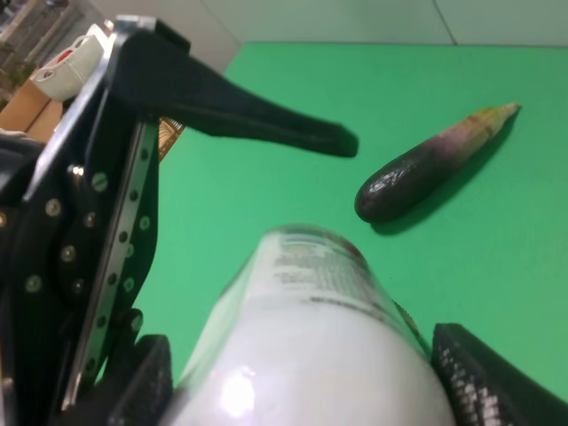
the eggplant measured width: 0.039 m.
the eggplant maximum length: 0.175 m.
